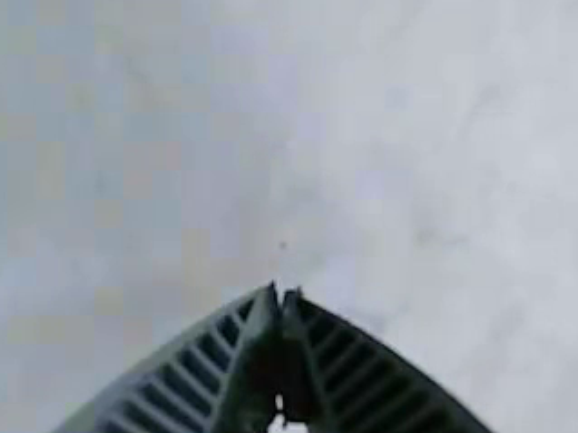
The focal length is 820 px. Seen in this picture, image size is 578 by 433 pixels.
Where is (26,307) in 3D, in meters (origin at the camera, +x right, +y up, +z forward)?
(-0.041, -0.014, 0.131)

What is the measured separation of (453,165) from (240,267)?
0.122ft

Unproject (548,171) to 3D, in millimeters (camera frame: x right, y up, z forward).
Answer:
(41, 7, 128)

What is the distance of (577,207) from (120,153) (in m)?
0.07

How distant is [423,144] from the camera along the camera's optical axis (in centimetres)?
12.7

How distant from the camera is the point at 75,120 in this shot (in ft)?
0.41

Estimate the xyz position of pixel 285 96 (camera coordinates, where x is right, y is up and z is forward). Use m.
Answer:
(-0.001, 0.018, 0.126)

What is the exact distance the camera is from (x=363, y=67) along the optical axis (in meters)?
0.12

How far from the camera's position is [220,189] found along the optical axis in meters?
0.13

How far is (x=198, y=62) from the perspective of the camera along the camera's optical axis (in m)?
0.12

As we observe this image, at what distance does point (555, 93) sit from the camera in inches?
4.95

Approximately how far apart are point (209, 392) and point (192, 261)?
0.03 meters

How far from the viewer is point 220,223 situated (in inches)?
5.09

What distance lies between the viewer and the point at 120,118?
12.6 centimetres

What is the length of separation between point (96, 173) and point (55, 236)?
12mm

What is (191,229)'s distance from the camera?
5.09 inches
